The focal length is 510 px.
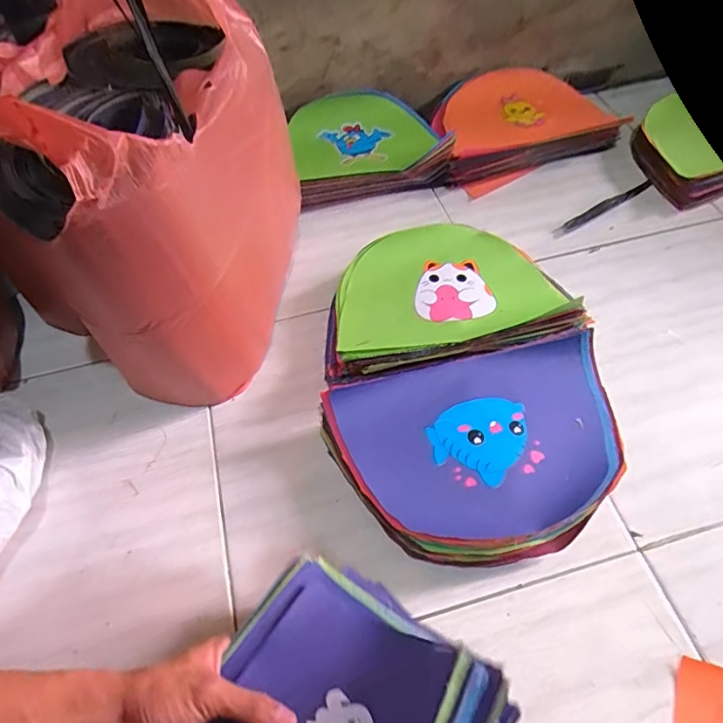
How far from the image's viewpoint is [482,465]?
525 mm

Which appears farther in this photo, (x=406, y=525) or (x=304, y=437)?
(x=304, y=437)

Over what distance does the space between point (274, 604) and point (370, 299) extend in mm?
368

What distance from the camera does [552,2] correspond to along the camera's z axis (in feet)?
2.752

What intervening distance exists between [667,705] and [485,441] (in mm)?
266

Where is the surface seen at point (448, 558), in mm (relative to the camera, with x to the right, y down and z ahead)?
(84, 190, 496)

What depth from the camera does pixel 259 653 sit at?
0.404m

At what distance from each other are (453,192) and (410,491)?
1.714ft

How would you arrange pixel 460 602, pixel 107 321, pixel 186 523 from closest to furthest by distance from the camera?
pixel 107 321 → pixel 460 602 → pixel 186 523

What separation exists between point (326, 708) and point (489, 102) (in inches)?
35.93

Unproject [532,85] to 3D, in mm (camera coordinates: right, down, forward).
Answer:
(303, -491, 914)

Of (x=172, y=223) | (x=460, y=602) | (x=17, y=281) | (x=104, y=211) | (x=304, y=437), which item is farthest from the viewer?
(x=17, y=281)

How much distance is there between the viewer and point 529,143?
84.1cm

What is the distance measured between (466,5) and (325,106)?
0.870ft

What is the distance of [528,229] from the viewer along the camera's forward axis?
2.585ft

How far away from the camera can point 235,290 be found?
0.516 m

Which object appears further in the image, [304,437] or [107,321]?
[304,437]

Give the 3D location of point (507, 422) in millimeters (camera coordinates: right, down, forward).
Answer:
(156, 65, 549)

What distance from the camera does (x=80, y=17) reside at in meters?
0.524

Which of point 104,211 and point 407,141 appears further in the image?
point 407,141

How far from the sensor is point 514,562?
511mm

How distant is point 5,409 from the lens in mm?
575

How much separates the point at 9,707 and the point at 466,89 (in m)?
0.988
